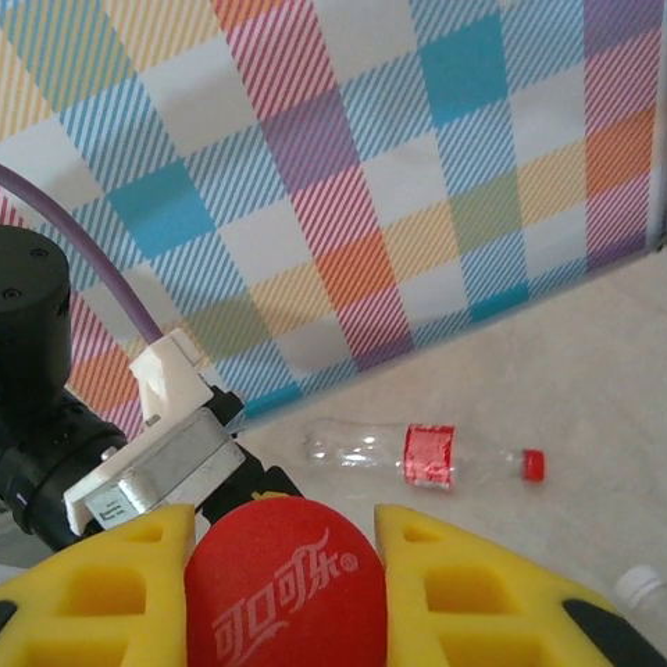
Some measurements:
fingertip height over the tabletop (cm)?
42.9
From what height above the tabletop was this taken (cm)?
51.1
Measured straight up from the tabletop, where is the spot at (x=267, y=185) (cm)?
27.1
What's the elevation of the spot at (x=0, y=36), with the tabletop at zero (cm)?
49.6
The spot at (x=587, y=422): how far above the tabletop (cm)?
0.0
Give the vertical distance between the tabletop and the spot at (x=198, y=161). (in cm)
32.6
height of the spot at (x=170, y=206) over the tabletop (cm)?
29.5
